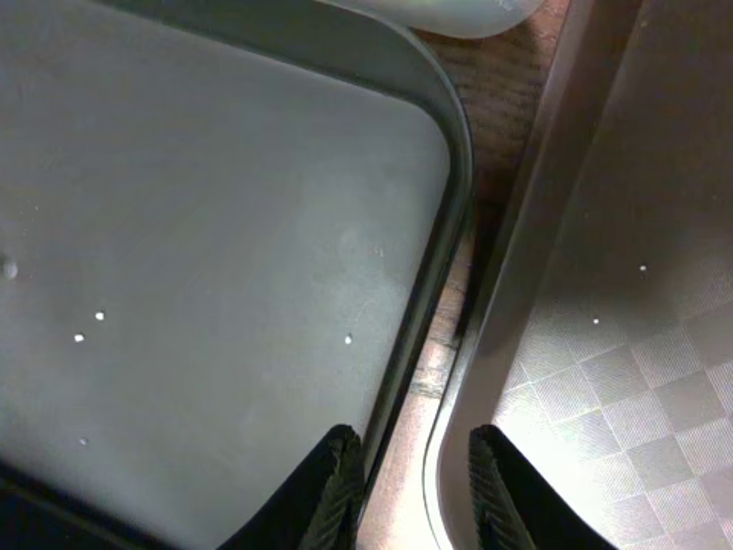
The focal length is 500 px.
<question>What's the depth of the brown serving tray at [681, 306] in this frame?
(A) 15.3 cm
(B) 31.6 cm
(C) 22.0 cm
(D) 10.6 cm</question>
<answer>D</answer>
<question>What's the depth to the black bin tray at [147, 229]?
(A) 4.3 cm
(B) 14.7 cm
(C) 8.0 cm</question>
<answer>B</answer>
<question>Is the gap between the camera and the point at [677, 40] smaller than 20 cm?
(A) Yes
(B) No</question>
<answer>A</answer>
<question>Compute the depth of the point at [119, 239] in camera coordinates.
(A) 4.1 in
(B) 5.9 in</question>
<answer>B</answer>
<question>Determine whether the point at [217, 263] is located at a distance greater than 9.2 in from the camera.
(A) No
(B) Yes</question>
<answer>A</answer>
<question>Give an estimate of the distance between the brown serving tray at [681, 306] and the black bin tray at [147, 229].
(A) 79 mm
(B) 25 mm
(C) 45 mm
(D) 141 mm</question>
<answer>D</answer>
